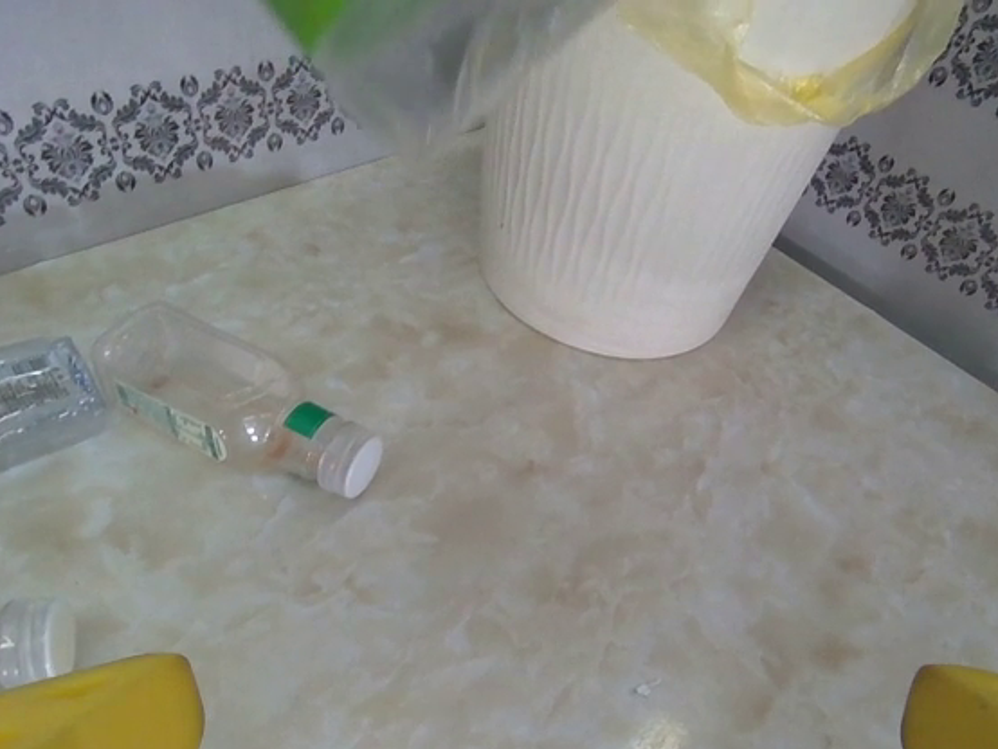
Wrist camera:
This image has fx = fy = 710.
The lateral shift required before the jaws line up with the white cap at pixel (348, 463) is 11 centimeters to the left.
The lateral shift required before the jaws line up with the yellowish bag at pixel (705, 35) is 7 centimeters to the right.
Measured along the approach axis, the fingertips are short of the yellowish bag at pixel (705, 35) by 31 centimeters.
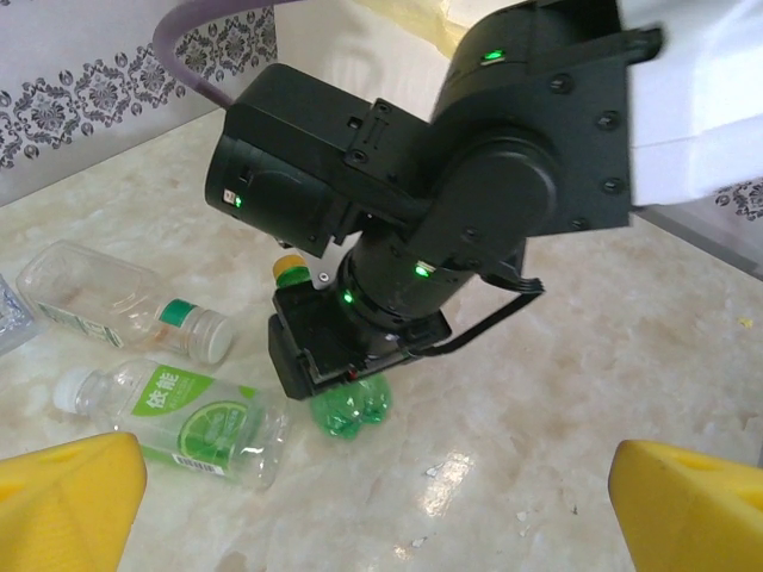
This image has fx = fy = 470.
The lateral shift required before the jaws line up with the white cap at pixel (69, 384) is 23 centimeters to the left.
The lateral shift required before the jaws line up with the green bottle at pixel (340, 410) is 3 centimeters to the left.
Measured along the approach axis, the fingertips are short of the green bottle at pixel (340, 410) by 20 centimeters.
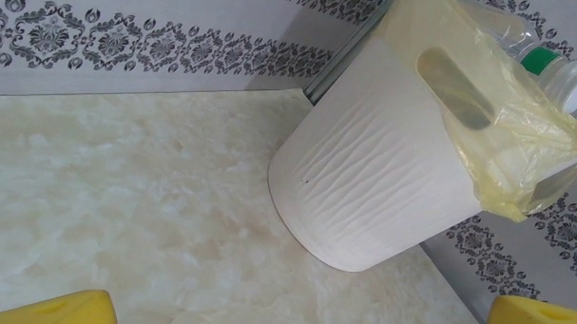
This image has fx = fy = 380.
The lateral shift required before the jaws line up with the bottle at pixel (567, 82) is 20 centimeters to the right.
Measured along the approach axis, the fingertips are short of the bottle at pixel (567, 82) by 21 centimeters.
